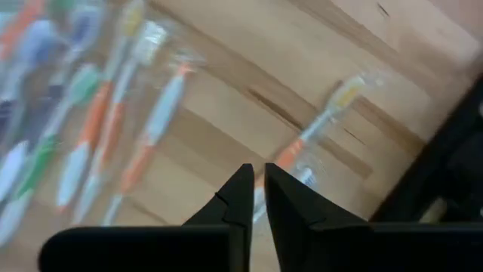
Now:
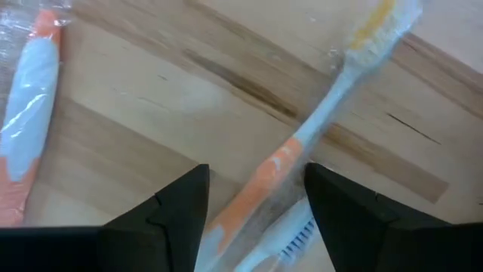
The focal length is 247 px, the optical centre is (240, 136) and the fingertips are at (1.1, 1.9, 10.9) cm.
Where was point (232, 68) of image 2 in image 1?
[273, 101]
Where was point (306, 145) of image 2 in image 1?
[305, 142]
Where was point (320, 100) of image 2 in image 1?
[313, 122]
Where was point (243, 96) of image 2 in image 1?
[275, 114]
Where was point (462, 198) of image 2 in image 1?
[379, 178]
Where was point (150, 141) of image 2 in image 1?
[223, 132]
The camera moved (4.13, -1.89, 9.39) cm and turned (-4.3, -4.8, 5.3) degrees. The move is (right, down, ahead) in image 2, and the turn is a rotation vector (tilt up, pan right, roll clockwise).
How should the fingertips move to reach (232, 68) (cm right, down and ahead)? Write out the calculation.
In image 1: (273, 101)
Lens distortion: small
Without the rotation = (273, 101) rotated by (4.3, 4.8, -5.3) degrees = (291, 77)
Parallax in x = 291 − 232 = 59 px
Pixels from centre = 291 − 240 = 51 px
Depth = (focal length × move right − pixels from centre × move ahead) / parallax = (247 × 4.13 − 51 × 9.39) / 59 = (1020.11 − 478.89) / 59 = 541.22 / 59 = 9.2 cm
Right of the camera = (x − centre x) × depth / focal length = (232 − 240) × 9.2 / 247 = -0.3 cm
Down from the camera = (y − centre y) × depth / focal length = (68 − 136) × 9.2 / 247 = -2.5 cm
From the fingertips = (right, down, depth) − fingertips = (-0.3, -2.5, 9.2) − (1.1, 1.9, 10.9) = (-1.4, -4.4, -1.7) cm
Between the fingers? no
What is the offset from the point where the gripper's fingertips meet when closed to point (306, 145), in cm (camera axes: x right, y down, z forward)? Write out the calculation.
In image 1: (305, 142)
Lens distortion: small
Without the rotation = (305, 142) rotated by (4.3, 4.8, -5.3) degrees = (327, 116)
Parallax in y = 116 − 145 = -29 px
Pixels from centre = 116 − 136 = -20 px
Depth = (focal length × move down − pixels from centre × move ahead) / parallax = (247 × (-1.89) − (-20) × 9.39) / (-29) = (-466.83 − (-187.8)) / (-29) = -279.03 / (-29) = 9.6 cm
Right of the camera = (x − centre x) × depth / focal length = (306 − 240) × 9.6 / 247 = 2.6 cm
Down from the camera = (y − centre y) × depth / focal length = (145 − 136) × 9.6 / 247 = 0.3 cm
From the fingertips = (right, down, depth) − fingertips = (2.6, 0.3, 9.6) − (1.1, 1.9, 10.9) = (1.5, -1.6, -1.3) cm
Between the fingers? no
